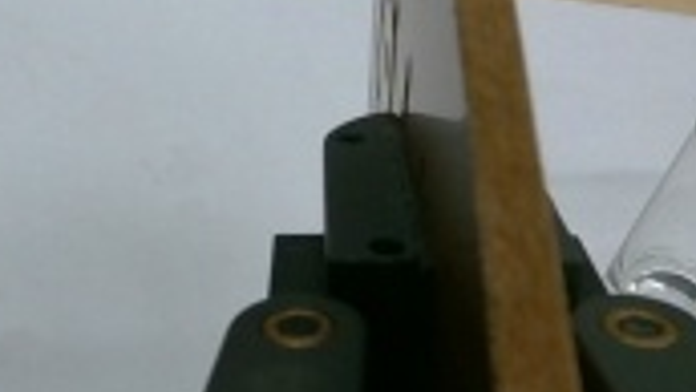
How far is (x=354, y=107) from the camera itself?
1.289 ft

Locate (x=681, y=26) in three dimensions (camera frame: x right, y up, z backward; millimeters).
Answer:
(225, 115, -585)

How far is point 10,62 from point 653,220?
25.1 centimetres

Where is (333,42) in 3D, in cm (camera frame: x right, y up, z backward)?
(-0.7, 7.6, -42.7)

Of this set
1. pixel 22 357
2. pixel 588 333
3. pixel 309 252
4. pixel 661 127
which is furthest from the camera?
pixel 661 127

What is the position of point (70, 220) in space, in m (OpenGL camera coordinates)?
(-0.092, -0.008, -0.293)

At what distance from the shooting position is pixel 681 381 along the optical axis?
0.214ft

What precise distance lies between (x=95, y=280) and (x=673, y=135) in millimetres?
320

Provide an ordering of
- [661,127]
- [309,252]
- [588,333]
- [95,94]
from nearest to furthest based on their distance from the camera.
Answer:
[588,333] → [309,252] → [95,94] → [661,127]

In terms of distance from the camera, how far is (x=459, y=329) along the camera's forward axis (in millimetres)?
70

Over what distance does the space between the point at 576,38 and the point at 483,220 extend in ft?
1.57

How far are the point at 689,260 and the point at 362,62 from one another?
0.612 feet

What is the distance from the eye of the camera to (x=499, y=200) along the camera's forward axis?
0.210ft

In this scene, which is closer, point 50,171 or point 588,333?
point 588,333

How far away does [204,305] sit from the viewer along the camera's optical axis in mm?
285

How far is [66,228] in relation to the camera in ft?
0.95

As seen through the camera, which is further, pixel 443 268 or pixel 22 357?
pixel 22 357

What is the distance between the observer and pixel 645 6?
2.092 ft

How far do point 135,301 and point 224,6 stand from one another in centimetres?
19.1

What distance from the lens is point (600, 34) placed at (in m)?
0.53

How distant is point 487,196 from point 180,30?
1.143 ft

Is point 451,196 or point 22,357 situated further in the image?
point 22,357

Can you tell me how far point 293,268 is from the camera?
9.1cm
